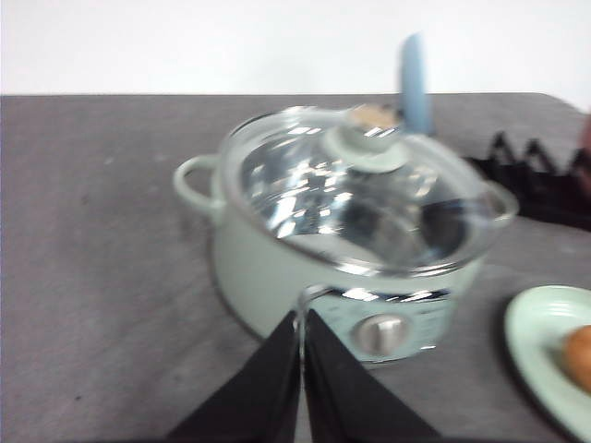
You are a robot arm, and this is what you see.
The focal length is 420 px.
If you measured straight from the spot at pixel (280, 253) to the spot at pixel (40, 145) with a ruler, what would you get? Answer in a sentence.
The segment joining the spot at pixel (280, 253) and the spot at pixel (40, 145) has a length of 45.3 centimetres.

Please report the distance between the lens and the spot at pixel (452, 108). Answer in a sentence.
Relative to the camera, the spot at pixel (452, 108) sits at a depth of 90.9 centimetres.

Which of the spot at pixel (78, 257) and the spot at pixel (280, 253) is the camera farther from? Answer in a sentence.
When the spot at pixel (78, 257) and the spot at pixel (280, 253) are compared by camera distance, the farther is the spot at pixel (78, 257).

Compute the depth of the spot at pixel (484, 148) in camera coordinates. Answer in a sentence.
The camera sees the spot at pixel (484, 148) at a depth of 78.3 centimetres.

Estimate how far from the lens the spot at pixel (40, 145) is. Answer in a sentence.
The z-distance from the camera to the spot at pixel (40, 145) is 56.7 centimetres.

